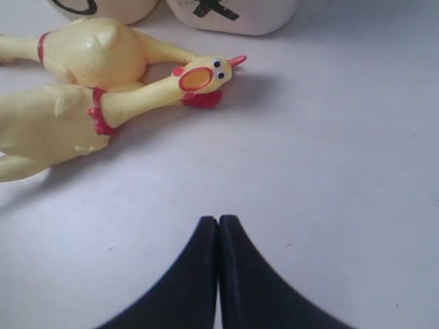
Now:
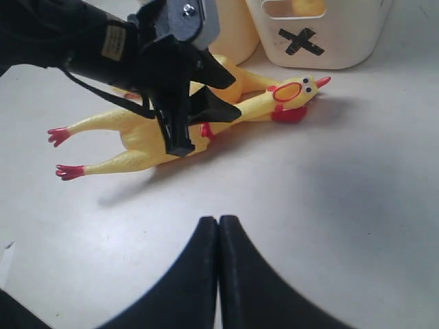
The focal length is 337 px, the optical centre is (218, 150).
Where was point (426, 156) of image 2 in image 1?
[346, 151]
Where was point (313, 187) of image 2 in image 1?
[231, 190]
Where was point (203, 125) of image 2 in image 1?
[97, 122]
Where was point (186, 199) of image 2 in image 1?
[90, 208]
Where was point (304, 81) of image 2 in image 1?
[216, 64]
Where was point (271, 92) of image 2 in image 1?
[177, 78]
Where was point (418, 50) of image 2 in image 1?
[343, 11]
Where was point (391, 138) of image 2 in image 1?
[311, 129]
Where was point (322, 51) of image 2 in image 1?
[237, 16]
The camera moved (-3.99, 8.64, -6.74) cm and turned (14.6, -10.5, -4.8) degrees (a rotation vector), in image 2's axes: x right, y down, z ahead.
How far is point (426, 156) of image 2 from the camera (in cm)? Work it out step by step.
In image 1: (346, 151)
Lens distortion: small
With the camera's turn undone = (346, 151) rotated by (-14.6, 10.5, 4.8) degrees = (426, 259)
Parallax in y = 259 − 156 = 103 px
Pixels from centre = 259 − 150 = 109 px
Depth = (focal length × move down − pixels from centre × move ahead) ÷ parallax = (337 × 8.64 − 109 × (-6.74)) ÷ 103 = (2911.68 − (-734.66)) ÷ 103 = 3646.34 ÷ 103 = 35.4 cm
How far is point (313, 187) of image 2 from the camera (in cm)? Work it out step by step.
In image 1: (231, 190)
Lens distortion: small
With the camera's turn undone = (231, 190) rotated by (-14.6, 10.5, 4.8) degrees = (290, 288)
Parallax in y = 288 − 187 = 101 px
Pixels from centre = 288 − 150 = 138 px
Depth = (focal length × move down − pixels from centre × move ahead) ÷ parallax = (337 × 8.64 − 138 × (-6.74)) ÷ 101 = (2911.68 − (-930.12)) ÷ 101 = 3841.8 ÷ 101 = 38.0 cm
